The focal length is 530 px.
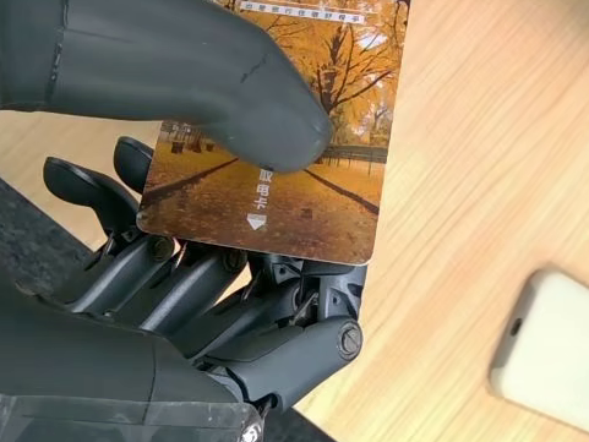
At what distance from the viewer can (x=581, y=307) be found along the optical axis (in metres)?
0.32

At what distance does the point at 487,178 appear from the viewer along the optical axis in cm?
29.9

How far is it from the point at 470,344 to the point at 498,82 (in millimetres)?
152

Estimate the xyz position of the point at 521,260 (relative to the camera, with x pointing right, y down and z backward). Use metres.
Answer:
(0.138, 0.024, -0.313)

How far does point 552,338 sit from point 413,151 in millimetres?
148

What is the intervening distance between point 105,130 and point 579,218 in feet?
0.92

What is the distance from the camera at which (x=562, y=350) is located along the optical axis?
31.6 cm

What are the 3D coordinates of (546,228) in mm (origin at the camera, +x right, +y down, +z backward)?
(156, 5, -317)

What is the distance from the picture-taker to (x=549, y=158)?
312mm

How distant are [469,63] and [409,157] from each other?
0.06m

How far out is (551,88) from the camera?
307 millimetres

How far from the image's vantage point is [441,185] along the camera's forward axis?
289 millimetres

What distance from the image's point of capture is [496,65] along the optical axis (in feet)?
0.96

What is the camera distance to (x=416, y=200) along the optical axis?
284 mm

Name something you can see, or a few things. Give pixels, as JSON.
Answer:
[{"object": "room key", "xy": [355, 103]}]
